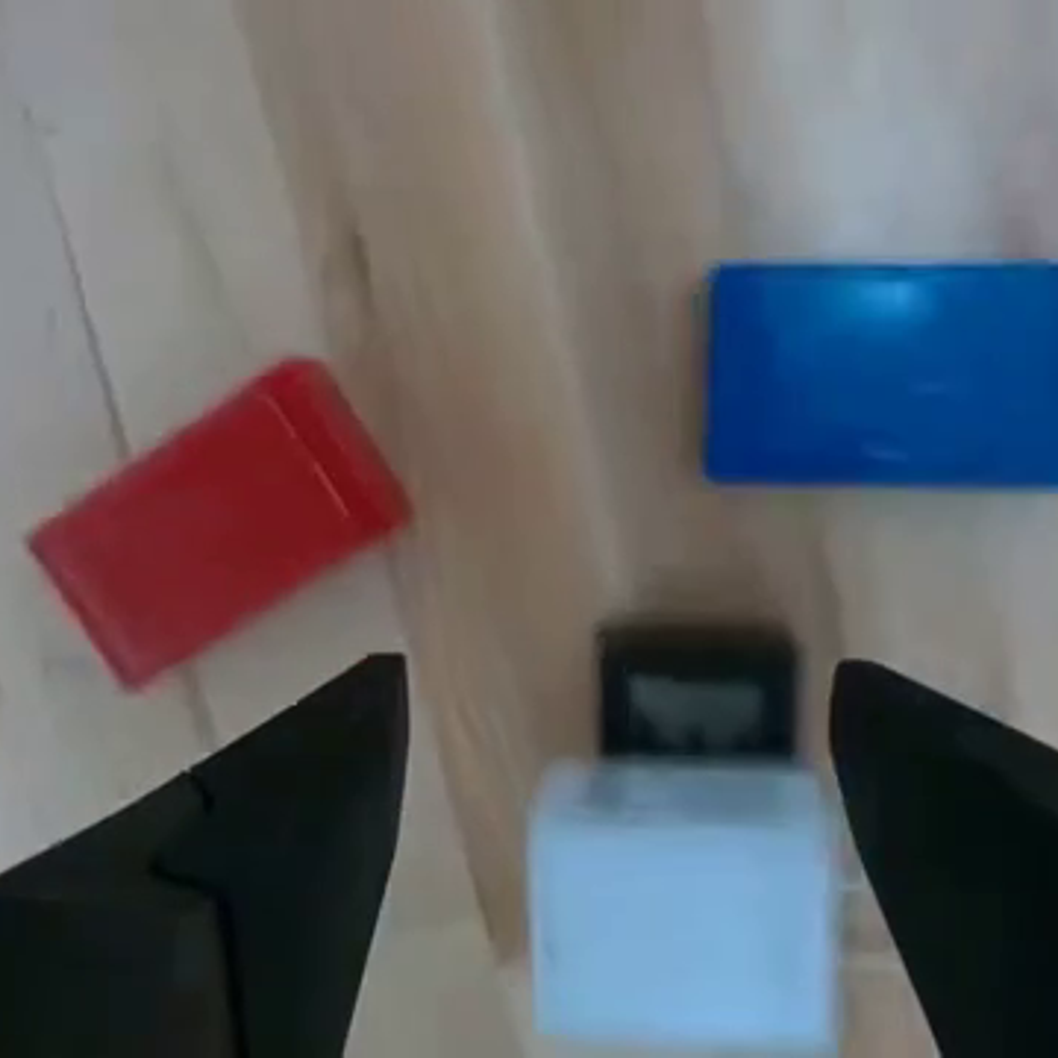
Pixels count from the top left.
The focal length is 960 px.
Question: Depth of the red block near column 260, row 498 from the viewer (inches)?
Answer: Approx. 6.4 in.

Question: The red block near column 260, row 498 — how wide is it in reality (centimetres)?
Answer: Approx. 3.3 cm.

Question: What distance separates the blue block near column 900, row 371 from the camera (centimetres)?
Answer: Approx. 14.6 cm.

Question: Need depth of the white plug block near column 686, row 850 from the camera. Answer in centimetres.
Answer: Approx. 13.9 cm.

